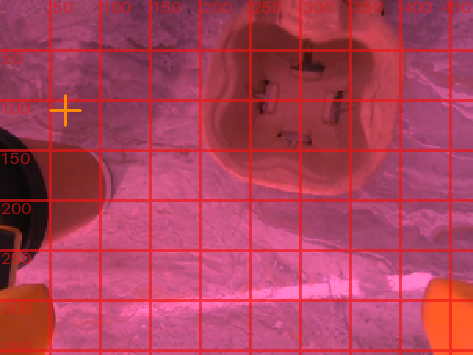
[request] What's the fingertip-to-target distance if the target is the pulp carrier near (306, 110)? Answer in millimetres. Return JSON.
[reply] {"estimate_mm": 170}
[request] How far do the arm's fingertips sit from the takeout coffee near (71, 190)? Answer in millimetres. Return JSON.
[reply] {"estimate_mm": 176}
